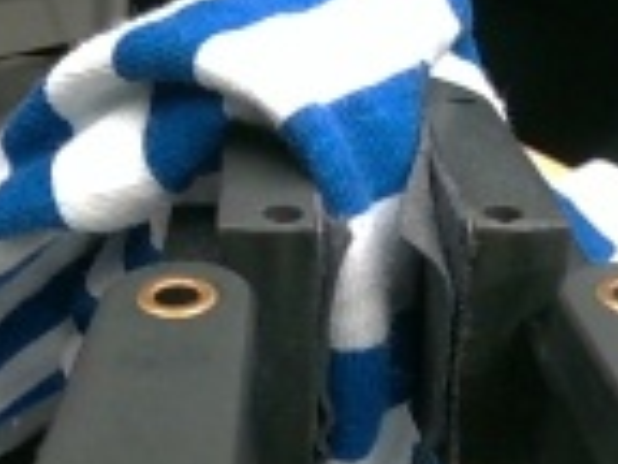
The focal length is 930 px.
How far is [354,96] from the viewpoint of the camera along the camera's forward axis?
0.097 metres

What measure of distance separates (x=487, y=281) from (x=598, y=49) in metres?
1.299

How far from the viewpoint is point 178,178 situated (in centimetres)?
10.2

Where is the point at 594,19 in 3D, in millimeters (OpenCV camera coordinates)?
(395, -295, 1289)

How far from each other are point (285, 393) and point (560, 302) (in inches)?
1.02

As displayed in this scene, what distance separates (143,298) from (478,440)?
0.116ft

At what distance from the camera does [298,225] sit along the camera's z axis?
82 mm

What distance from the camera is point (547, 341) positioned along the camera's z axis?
0.265 feet

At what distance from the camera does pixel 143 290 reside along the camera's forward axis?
0.246 ft

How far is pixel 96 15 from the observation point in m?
1.843

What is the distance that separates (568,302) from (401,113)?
32mm

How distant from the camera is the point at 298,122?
3.63 inches

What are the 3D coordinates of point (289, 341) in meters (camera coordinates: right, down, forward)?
(-0.002, 0.010, 0.085)

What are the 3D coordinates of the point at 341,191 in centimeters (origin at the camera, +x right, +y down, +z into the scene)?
(0.3, -0.4, 9.2)

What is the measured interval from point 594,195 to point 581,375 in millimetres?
643

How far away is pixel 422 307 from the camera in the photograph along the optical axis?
0.097 meters

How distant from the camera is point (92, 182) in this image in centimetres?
10.4
